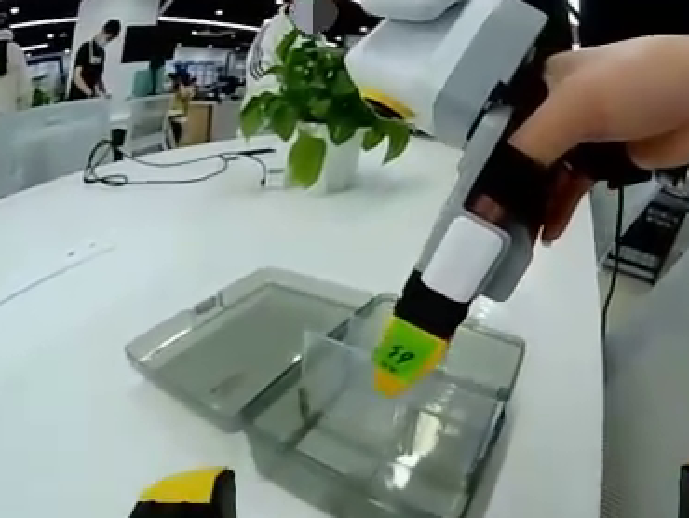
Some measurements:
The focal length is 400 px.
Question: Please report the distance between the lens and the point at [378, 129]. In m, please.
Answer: About 0.690 m

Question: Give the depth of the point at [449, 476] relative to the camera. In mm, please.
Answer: About 193 mm

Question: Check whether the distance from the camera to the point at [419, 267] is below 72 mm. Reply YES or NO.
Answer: NO

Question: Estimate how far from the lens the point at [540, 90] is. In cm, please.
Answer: About 12.7 cm

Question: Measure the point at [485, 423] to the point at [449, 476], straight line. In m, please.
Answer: About 0.054 m

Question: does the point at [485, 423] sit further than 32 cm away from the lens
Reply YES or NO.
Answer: NO

